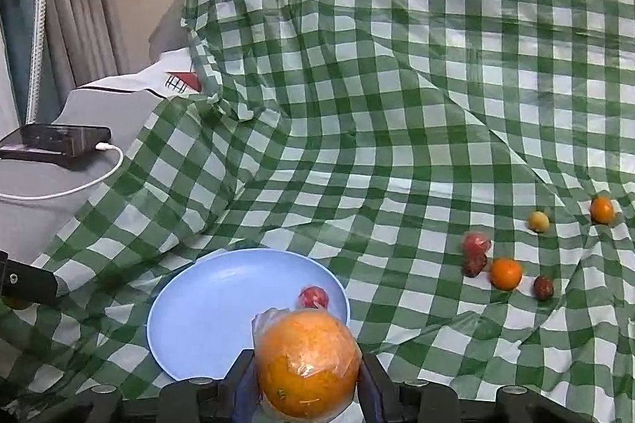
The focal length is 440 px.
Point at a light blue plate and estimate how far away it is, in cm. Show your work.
Location: (200, 320)
Endpoints: (149, 346), (326, 268)
Size in the image = √((326 − 149)² + (346 − 268)²) = 193 px
Physical size ≈ 20.2 cm
Depth = focal length × physical size / size in the image = 440 × 20.2 / 193 = 46.1 cm
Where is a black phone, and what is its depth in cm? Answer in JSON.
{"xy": [58, 144], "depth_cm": 45.4}
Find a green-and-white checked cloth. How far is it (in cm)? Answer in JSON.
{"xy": [413, 77], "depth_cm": 60.4}
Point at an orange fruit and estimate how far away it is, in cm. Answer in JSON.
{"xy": [305, 357], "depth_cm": 12.9}
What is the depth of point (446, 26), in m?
0.63
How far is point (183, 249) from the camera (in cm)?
54.4
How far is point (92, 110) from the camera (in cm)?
55.8
